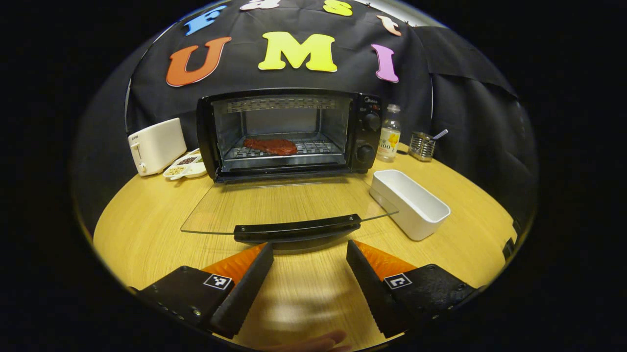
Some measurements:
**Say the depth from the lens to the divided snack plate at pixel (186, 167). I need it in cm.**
31.4 centimeters

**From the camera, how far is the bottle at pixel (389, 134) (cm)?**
34.7 centimeters

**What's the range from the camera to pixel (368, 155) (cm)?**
27.3 centimeters

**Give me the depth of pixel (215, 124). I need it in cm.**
21.8 centimeters

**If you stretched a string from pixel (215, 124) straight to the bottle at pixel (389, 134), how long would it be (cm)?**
38.5 centimeters

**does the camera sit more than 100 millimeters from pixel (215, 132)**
yes

